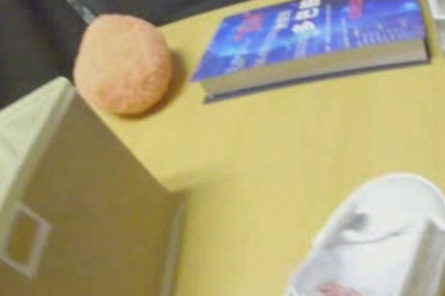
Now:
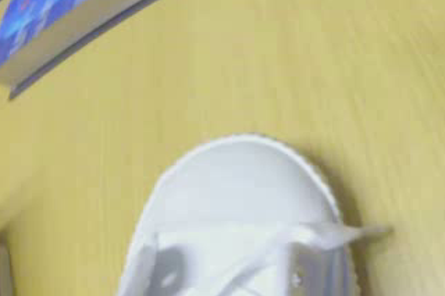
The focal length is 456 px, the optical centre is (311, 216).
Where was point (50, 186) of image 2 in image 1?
[238, 174]
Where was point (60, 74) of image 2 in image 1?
[259, 102]
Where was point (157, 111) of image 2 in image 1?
[341, 151]
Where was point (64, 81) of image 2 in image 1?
[263, 108]
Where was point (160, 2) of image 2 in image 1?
[353, 78]
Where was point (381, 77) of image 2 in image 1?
out of view
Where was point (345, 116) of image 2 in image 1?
out of view
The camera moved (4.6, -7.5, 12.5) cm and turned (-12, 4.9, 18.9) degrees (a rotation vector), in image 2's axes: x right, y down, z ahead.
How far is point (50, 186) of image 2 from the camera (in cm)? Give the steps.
In image 1: (238, 174)
Lens distortion: too large to triangulate
Depth by eye ≈ 26.6 cm
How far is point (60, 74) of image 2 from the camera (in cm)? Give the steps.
In image 1: (259, 102)
Lens distortion: too large to triangulate
Depth by eye ≈ 30.7 cm
